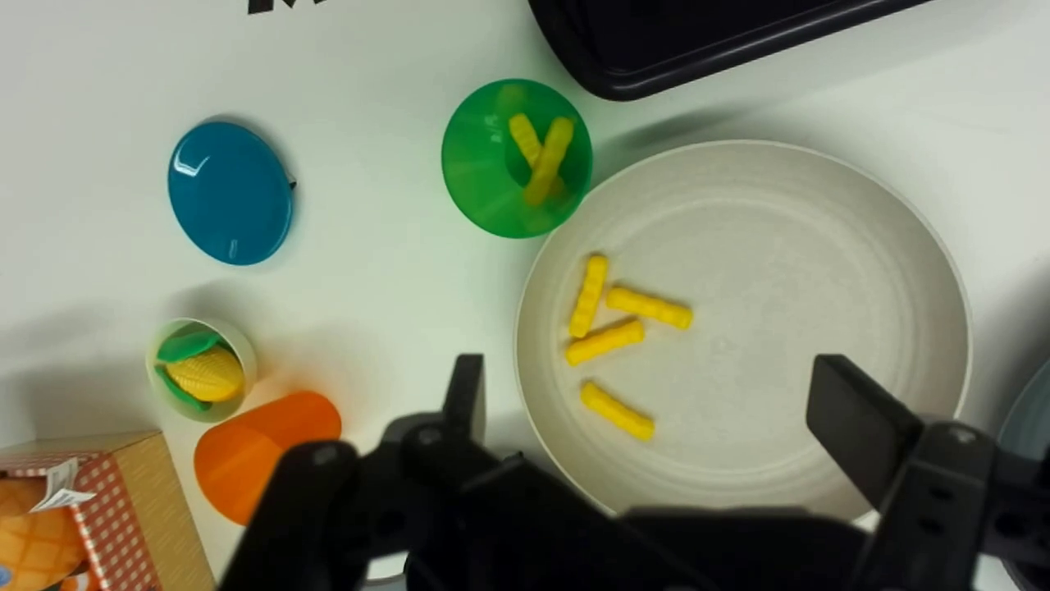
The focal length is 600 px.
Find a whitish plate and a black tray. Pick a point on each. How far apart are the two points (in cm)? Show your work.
Whitish plate: at (886, 246), depth ~ 33.9 cm
Black tray: at (721, 61), depth ~ 31.4 cm
Offset across the image ~ 13.8 cm
Depth offset = 33.9 - 31.4 = 2.5 cm
Distance = sqrt(offset across the image**2 + depth offset**2) = sqrt(13.8**2 + 2.5**2) = 14.0 cm
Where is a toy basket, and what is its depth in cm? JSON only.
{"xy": [139, 517], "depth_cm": 46.5}
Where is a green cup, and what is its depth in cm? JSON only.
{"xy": [484, 192], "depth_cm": 34.3}
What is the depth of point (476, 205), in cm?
32.5
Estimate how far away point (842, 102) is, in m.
0.331
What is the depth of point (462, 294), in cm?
41.2
